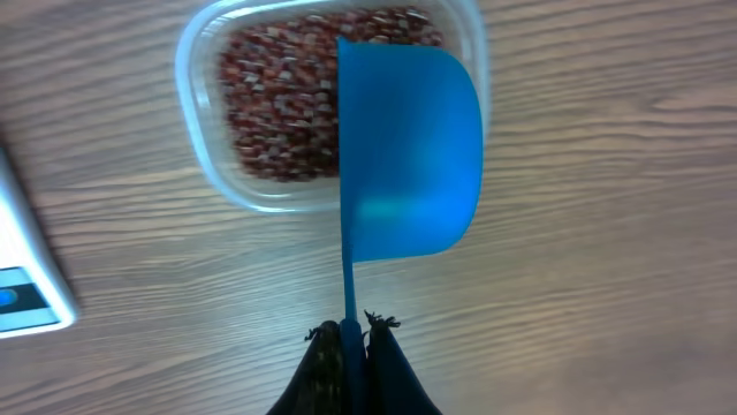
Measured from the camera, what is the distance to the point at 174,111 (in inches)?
10.04

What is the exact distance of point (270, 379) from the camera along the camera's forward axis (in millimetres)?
344

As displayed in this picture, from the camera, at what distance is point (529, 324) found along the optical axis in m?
0.353

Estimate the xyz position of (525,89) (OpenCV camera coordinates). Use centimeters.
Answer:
(11.8, -8.6, 27.4)

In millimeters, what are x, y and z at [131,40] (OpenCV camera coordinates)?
(-150, -106, 237)

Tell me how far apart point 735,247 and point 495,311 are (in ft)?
0.766

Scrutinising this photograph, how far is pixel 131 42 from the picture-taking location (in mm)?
238

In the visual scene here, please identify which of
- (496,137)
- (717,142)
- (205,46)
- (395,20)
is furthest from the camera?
(717,142)

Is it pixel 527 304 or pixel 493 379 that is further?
pixel 493 379

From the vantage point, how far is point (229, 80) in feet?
0.687

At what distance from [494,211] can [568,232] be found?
0.241 ft

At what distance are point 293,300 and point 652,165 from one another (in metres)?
0.321

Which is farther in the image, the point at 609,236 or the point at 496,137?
the point at 609,236

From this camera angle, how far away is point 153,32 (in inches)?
9.33

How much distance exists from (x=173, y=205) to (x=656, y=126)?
0.383 metres

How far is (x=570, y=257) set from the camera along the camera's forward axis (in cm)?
33.2

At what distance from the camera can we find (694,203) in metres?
0.325

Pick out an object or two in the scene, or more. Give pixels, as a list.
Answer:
- clear tub (197, 69)
- blue scoop (409, 150)
